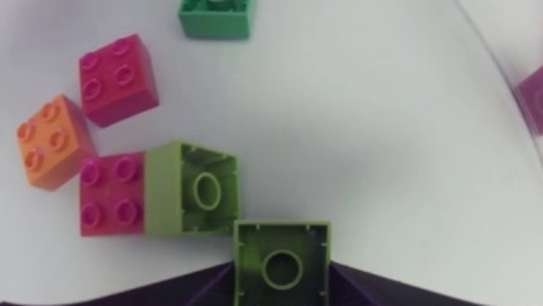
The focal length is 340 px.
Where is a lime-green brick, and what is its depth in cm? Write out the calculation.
Pixel: (192, 193)
Endpoints: (192, 144), (192, 233)
Size in pixels = 233 − 144 = 89 px
True size ≈ 3.0 cm
Distance from the camera = focal length × true size / size in pixels = 340 × 3.0 / 89 = 11.5 cm
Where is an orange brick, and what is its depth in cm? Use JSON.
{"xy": [54, 138], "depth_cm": 11.9}
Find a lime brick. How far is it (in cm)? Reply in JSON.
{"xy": [281, 248], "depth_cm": 10.4}
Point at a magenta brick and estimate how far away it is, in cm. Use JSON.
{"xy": [116, 75], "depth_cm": 12.4}
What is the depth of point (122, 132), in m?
0.142
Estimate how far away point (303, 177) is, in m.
0.142
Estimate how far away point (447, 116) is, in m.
0.150
